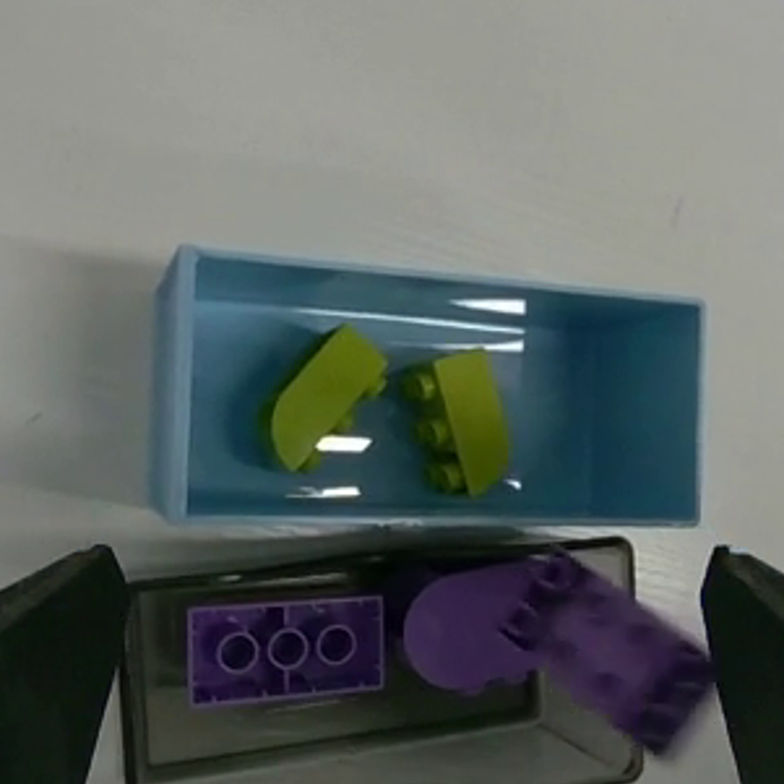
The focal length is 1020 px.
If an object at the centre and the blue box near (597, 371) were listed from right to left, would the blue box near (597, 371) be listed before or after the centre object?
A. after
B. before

B

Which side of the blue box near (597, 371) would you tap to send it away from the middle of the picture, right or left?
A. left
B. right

A

